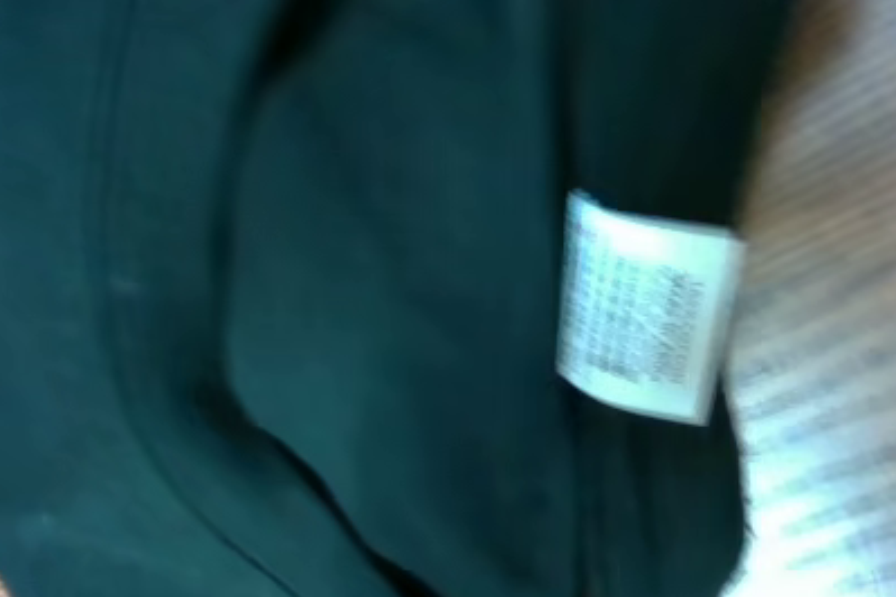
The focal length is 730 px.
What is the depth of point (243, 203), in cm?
16.8
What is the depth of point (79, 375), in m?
0.20
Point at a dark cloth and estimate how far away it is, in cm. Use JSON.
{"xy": [200, 198], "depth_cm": 17.1}
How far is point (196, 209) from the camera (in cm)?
17.3
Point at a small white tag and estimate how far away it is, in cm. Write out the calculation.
Location: (650, 268)
Opposite edges: (618, 406), (658, 217)
Size in pixels = sqrt((658 - 618)**2 + (406 - 217)**2) = 193 px
Actual size ~ 3.9 cm
Distance from the camera = focal length * actual size / size in pixels = 730 * 3.9 / 193 = 14.8 cm
